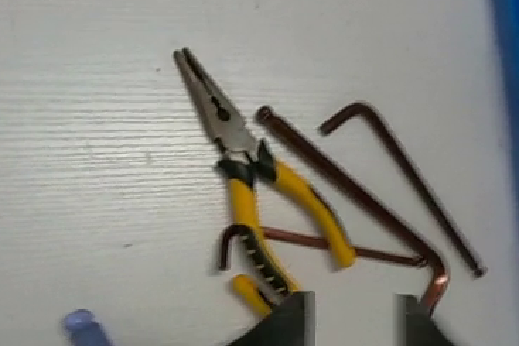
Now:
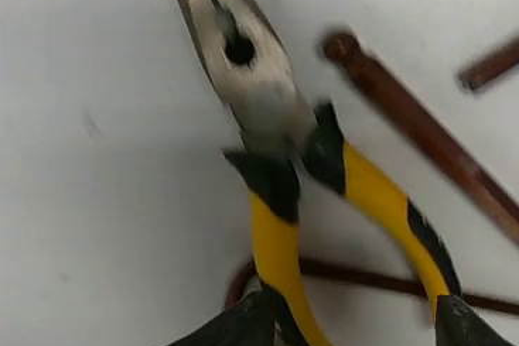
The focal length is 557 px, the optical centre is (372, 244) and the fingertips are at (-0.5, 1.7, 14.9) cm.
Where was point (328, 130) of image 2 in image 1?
[264, 152]
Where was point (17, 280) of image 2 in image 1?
[99, 248]
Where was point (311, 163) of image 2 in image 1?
[259, 166]
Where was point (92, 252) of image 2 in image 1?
[144, 229]
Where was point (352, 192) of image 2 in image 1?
[280, 181]
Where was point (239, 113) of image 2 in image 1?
[224, 143]
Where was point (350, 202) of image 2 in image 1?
[279, 189]
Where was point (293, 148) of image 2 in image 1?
[250, 159]
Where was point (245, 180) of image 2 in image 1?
[228, 174]
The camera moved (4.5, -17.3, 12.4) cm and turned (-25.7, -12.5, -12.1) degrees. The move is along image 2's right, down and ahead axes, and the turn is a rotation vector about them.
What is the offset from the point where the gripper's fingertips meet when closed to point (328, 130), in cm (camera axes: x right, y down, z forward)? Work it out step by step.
In image 1: (264, 152)
Lens distortion: small
Without the rotation = (264, 152) rotated by (25.7, 12.5, 12.1) degrees = (435, -155)
Shift in y = -155 - 130 = -285 px
Pixels from centre = -155 - 244 = -399 px
Depth = (focal length · move down - pixels from centre · move ahead) / shift = (557 · (-17.3) - (-399) · 12.4) / (-285) = (-9636.1 - (-4947.6)) / (-285) = -4688.5 / (-285) = 16.5 cm
Right of the camera = (x - centre x) · depth / focal length = (328 - 372) · 16.5 / 557 = -1.3 cm
Down from the camera = (y - centre y) · depth / focal length = (130 - 244) · 16.5 / 557 = -3.4 cm
From the fingertips = (right, down, depth) - fingertips = (-1.3, -3.4, 16.5) - (-0.5, 1.7, 14.9) = (-0.8, -5.1, 1.6) cm
Would the fingertips close on that exact spot? no
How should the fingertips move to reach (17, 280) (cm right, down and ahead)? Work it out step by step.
In image 1: (99, 248)
Lens distortion: small
Without the rotation = (99, 248) rotated by (25.7, 12.5, 12.1) degrees = (247, -57)
Shift in y = -57 - 280 = -337 px
Pixels from centre = -57 - 244 = -301 px
Depth = (focal length · move down - pixels from centre · move ahead) / shift = (557 · (-17.3) - (-301) · 12.4) / (-337) = (-9636.1 - (-3732.4)) / (-337) = -5903.7 / (-337) = 17.5 cm
Right of the camera ≈ -11.3 cm
Down from the camera ≈ 1.2 cm
From the fingertips = (right, down, depth) - fingertips = (-11.3, 1.2, 17.5) - (-0.5, 1.7, 14.9) = (-10.8, -0.5, 2.6) cm
Would the fingertips close on that exact spot? no
